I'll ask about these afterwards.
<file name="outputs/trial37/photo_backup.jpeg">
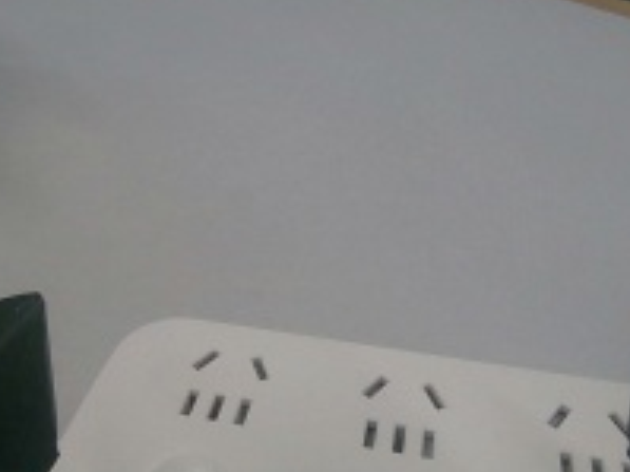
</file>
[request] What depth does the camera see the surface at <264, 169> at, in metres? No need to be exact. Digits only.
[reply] 0.31
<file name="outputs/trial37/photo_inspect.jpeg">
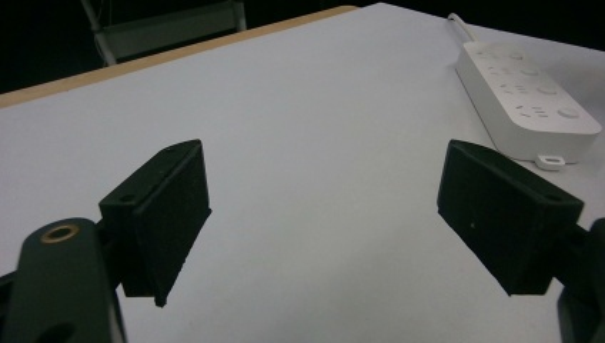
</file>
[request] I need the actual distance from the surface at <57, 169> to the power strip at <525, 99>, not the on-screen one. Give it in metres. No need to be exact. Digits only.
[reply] 0.43
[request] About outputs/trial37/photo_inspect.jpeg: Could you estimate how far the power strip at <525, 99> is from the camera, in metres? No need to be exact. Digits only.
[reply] 0.29
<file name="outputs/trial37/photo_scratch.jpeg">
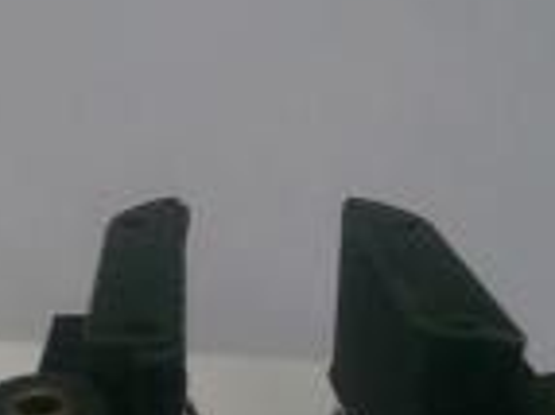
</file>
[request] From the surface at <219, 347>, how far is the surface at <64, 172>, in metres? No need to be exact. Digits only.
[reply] 0.07
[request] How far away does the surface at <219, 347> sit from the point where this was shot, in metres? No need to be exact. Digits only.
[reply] 0.22
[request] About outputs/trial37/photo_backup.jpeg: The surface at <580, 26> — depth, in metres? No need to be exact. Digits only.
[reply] 0.48
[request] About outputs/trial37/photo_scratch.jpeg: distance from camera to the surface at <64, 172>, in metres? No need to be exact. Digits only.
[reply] 0.25
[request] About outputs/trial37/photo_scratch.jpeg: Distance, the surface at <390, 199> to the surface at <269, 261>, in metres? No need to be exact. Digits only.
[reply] 0.04
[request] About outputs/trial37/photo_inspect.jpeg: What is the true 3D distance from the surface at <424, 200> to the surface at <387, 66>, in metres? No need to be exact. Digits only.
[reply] 0.26
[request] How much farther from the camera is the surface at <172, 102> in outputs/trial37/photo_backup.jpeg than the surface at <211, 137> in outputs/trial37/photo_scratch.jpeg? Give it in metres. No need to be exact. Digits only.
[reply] 0.10
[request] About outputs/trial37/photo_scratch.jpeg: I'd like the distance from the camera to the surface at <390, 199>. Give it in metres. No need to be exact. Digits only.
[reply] 0.25
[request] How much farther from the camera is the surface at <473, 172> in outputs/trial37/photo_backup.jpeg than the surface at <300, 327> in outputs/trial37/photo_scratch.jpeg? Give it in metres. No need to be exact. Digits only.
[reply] 0.09
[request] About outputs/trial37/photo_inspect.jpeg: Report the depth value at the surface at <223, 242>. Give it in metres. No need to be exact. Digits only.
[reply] 0.21
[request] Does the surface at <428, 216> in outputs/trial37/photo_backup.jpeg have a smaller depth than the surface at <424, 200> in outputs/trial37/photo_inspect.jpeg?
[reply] No.
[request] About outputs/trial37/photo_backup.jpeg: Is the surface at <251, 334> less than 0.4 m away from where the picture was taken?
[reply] Yes.
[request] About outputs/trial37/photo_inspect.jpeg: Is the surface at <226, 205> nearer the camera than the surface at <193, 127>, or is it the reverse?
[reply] surface at <226, 205>
